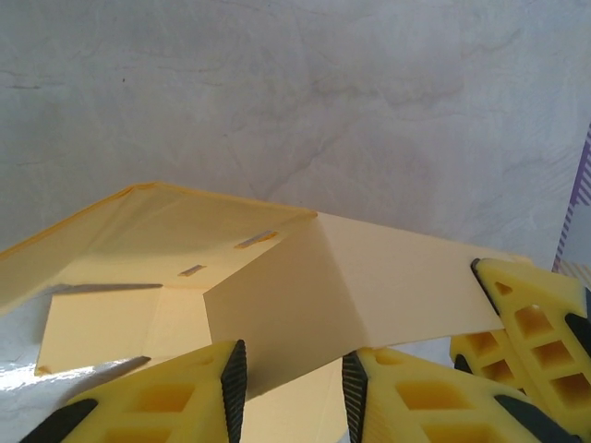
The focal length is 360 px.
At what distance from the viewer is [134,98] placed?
0.151m

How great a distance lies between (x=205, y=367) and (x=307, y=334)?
0.028m

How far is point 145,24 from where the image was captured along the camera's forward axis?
0.148 meters

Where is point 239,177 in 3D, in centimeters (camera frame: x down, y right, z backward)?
(-2.3, -2.6, -18.8)

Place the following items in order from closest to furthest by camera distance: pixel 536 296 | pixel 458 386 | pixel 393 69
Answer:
1. pixel 458 386
2. pixel 536 296
3. pixel 393 69

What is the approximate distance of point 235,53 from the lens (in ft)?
0.565

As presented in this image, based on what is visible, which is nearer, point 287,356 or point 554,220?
point 287,356

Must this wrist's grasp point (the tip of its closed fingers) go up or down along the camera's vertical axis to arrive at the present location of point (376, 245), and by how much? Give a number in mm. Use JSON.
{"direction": "up", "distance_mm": 28}

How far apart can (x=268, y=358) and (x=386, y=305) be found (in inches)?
1.37

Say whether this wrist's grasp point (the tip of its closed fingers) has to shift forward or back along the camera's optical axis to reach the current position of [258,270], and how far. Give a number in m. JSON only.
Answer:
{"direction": "forward", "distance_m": 0.018}

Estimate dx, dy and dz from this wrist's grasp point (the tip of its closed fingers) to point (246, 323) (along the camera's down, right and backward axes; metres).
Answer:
(-0.005, -0.014, -0.014)

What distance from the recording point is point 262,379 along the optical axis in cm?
9.7

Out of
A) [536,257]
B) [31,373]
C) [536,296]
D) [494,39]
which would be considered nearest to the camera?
[536,296]

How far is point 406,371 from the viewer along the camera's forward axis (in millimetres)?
71

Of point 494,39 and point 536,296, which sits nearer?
point 536,296

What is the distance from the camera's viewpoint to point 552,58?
36.8 centimetres

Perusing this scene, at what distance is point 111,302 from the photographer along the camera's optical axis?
0.160 metres

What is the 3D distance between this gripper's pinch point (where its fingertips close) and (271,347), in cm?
0.8

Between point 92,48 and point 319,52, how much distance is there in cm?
11.4

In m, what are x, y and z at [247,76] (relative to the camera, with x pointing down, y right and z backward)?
(-0.072, -0.021, -0.178)

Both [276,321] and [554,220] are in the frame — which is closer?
[276,321]

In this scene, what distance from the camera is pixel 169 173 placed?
0.546 feet

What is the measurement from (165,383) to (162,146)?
0.118m

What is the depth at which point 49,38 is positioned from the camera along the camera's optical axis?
131 mm

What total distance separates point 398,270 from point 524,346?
6.3cm

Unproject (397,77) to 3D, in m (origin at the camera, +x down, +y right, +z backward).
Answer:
(-0.097, 0.072, -0.241)

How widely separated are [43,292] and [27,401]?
4.9cm
